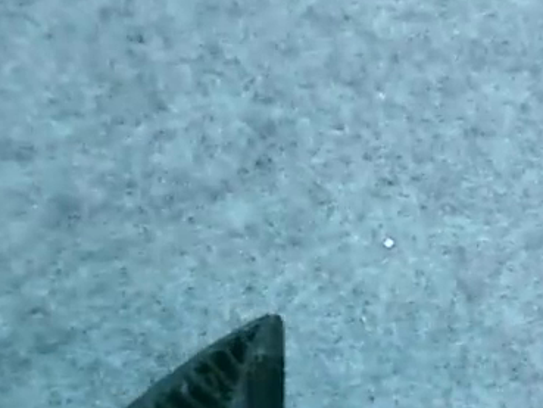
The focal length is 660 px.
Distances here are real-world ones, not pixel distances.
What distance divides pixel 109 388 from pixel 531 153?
0.350 feet

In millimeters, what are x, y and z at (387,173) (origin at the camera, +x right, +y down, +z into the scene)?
(26, -7, 149)

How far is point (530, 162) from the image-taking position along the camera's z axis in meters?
0.153

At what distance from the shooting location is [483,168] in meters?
0.151

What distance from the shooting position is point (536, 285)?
0.482 ft

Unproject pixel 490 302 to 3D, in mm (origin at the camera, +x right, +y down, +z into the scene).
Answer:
(49, 22, 145)

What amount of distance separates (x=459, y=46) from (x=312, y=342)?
3.07 inches

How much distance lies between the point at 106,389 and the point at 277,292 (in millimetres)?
39

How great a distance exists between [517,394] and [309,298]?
0.051 metres

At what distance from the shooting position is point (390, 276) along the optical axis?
14.4 cm

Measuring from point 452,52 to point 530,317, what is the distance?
0.065m

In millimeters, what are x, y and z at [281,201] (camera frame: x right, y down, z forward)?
(2, -1, 145)

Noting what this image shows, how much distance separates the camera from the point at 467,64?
156mm

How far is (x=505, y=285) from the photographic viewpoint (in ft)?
0.480

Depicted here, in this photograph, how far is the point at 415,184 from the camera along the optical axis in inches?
5.86

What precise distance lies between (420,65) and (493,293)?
0.183 ft

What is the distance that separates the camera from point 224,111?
14.8 cm

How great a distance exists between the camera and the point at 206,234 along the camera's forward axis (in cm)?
14.3
